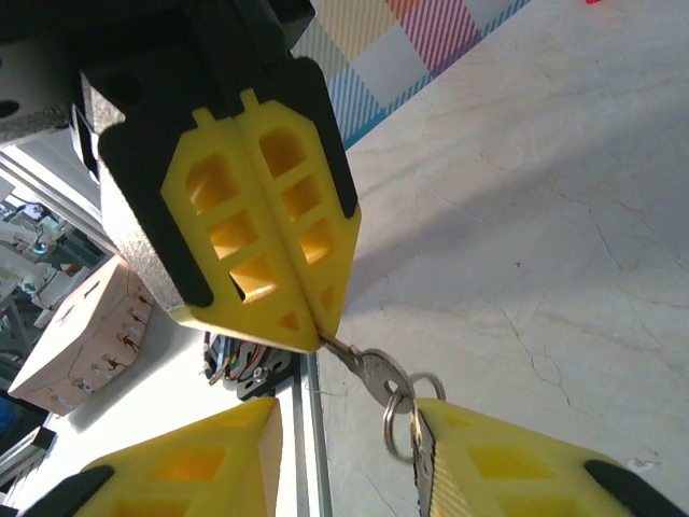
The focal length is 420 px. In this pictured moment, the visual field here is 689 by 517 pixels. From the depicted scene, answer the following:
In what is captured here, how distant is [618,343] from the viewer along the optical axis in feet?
0.699

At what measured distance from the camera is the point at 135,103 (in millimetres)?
76

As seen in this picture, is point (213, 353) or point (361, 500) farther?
point (213, 353)

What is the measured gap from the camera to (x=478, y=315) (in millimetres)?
281

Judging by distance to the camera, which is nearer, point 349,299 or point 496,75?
point 349,299

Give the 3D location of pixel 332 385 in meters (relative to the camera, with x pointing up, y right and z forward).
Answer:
(-0.097, -0.006, 0.328)

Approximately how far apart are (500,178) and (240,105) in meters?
0.314

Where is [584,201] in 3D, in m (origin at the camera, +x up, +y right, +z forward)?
(0.039, 0.165, 0.282)

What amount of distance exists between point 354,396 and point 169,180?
0.257 metres

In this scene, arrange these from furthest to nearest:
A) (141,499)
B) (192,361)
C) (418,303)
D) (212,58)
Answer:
(192,361) > (418,303) > (212,58) > (141,499)

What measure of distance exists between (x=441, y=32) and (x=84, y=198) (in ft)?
1.735

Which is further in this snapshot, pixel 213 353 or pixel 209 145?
pixel 213 353

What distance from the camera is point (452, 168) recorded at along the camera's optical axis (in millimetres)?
408

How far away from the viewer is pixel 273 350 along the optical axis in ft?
1.293

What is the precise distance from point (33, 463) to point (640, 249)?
805 millimetres

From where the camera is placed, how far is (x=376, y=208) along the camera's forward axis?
17.92 inches

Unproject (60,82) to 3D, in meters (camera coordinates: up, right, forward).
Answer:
(0.034, -0.053, 0.079)

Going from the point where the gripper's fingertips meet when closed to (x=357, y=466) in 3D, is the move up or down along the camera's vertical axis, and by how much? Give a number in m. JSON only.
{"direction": "down", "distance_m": 0.096}

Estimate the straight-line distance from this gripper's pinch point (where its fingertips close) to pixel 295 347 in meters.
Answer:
0.022

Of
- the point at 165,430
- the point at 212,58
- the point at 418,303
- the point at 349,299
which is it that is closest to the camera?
the point at 212,58

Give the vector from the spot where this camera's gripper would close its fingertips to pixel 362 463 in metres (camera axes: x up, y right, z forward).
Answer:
(-0.094, 0.013, 0.173)

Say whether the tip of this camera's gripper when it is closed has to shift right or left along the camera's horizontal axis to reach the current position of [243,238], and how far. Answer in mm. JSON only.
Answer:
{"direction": "left", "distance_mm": 23}

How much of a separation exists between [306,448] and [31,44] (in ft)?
0.962

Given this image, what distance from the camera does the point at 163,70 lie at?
0.261ft

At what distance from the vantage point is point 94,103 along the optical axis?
2.96 inches

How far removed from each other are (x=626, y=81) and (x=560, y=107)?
4.8 centimetres

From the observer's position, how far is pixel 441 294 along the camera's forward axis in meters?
0.314
